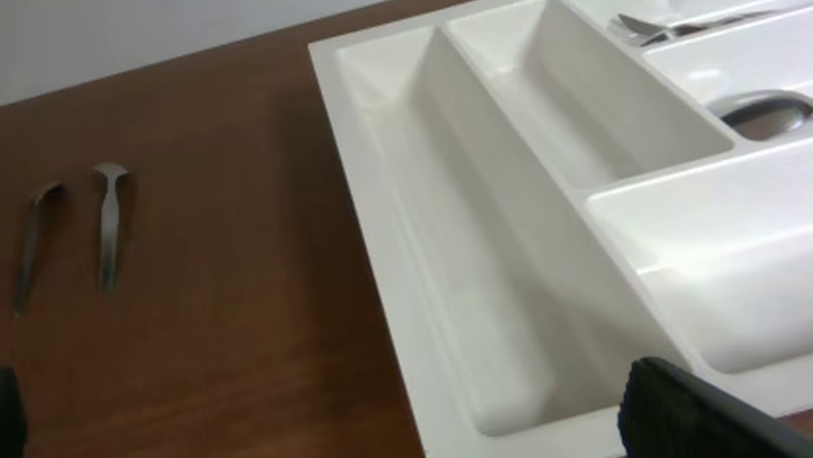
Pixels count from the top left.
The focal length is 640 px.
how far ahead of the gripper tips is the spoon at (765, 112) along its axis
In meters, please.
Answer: 0.26
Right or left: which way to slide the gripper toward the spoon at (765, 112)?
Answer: right
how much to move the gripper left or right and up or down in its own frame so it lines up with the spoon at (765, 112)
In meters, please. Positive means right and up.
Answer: 0.24, -0.05
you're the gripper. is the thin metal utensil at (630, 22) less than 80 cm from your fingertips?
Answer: Yes
